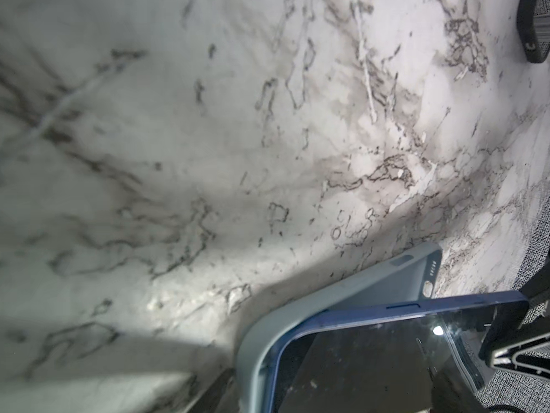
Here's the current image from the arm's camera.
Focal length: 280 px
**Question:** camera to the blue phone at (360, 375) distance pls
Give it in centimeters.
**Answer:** I'd say 11.5cm.

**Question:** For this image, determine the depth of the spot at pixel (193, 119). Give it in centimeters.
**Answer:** I'd estimate 7.4cm.

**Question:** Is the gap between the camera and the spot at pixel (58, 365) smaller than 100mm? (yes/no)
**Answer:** yes

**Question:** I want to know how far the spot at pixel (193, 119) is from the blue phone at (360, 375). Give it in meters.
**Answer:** It's about 0.114m.

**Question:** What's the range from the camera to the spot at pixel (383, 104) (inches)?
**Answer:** Somewhere near 4.4in.

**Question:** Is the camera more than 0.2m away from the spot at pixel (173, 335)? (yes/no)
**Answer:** no

